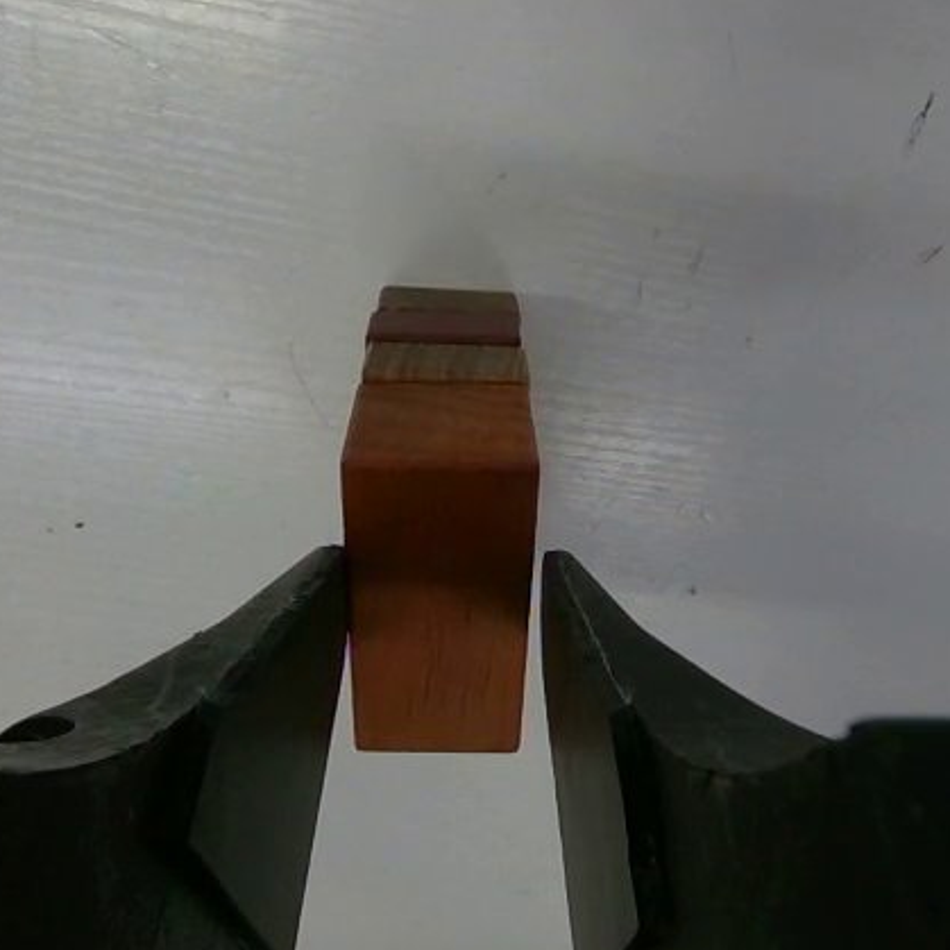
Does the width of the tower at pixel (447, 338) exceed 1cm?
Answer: yes
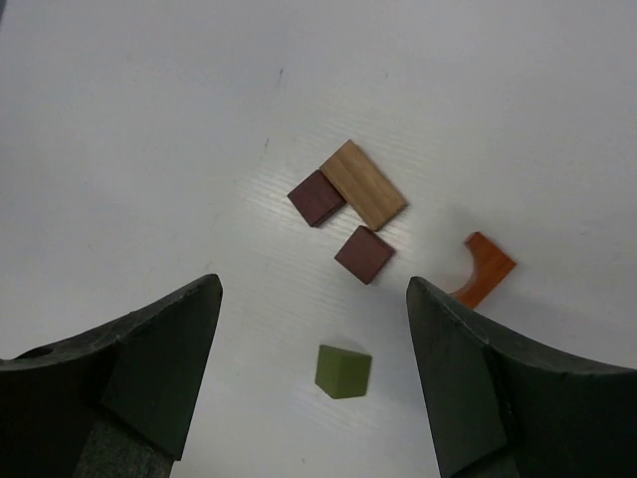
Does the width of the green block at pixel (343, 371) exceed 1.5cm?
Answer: yes
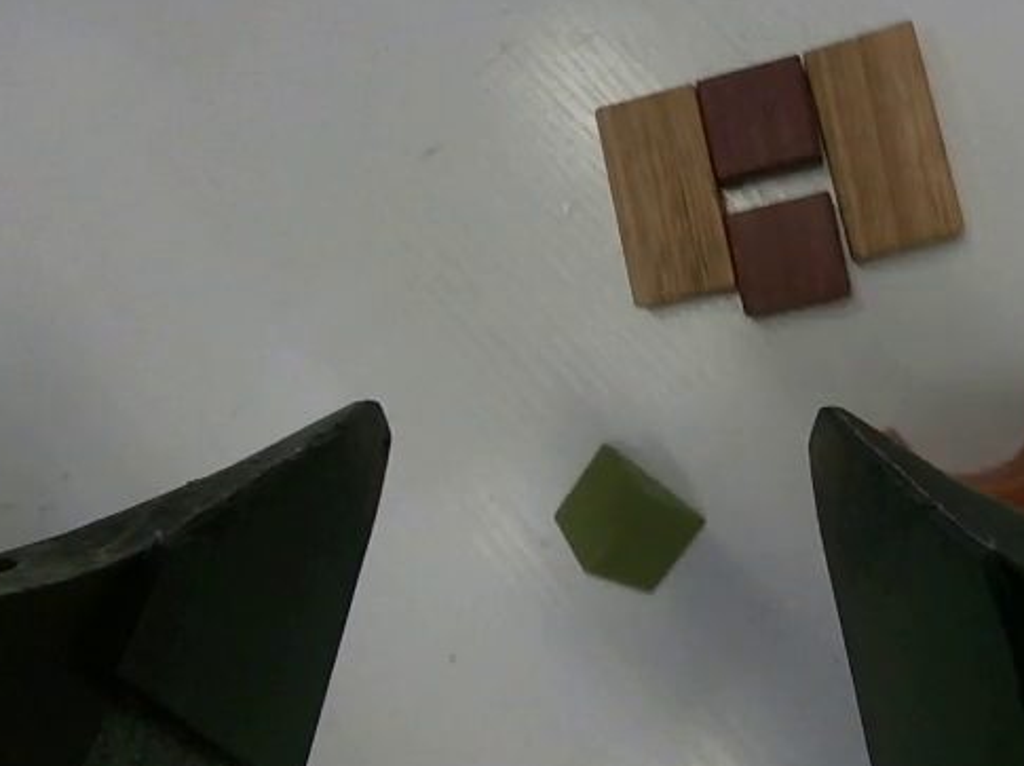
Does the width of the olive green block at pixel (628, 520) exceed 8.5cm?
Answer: no
